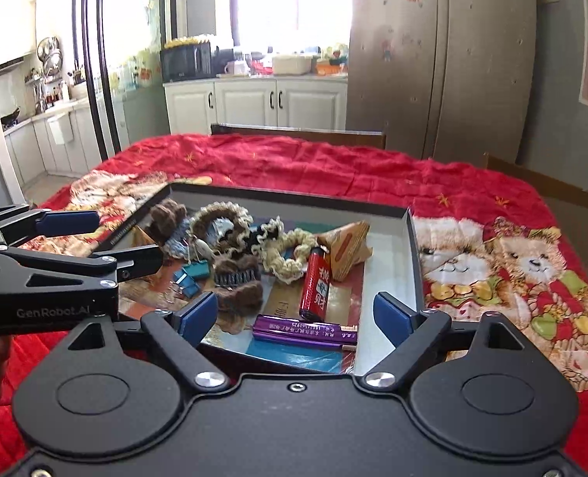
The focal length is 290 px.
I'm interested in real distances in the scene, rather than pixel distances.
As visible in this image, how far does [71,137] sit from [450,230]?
3.105 meters

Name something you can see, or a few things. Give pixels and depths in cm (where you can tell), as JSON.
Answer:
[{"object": "purple lighter", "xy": [304, 327], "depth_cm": 22.0}, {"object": "red lighter", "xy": [317, 287], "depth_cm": 24.6}, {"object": "black-rimmed box", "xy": [291, 192]}]

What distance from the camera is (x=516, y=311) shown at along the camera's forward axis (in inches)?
8.99

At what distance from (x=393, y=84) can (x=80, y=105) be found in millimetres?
2512

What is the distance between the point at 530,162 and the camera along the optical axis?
1042mm

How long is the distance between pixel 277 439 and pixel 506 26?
1.549 m

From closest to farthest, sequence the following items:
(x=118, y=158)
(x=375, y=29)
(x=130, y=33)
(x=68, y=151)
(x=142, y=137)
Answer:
1. (x=118, y=158)
2. (x=375, y=29)
3. (x=130, y=33)
4. (x=142, y=137)
5. (x=68, y=151)

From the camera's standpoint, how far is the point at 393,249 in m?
0.308

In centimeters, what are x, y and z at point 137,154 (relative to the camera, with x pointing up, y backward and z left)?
(19.0, -57.9, 36.1)

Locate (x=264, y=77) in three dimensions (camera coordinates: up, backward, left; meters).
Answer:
(1.003, -1.603, 0.188)

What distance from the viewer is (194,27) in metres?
1.796

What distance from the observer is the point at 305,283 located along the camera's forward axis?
251mm

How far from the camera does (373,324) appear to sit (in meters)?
0.234

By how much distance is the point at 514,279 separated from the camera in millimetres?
265

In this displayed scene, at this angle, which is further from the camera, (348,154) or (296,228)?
(348,154)

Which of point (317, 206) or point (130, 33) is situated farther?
point (130, 33)

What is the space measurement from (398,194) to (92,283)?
16.39 inches

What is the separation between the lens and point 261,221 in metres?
0.350
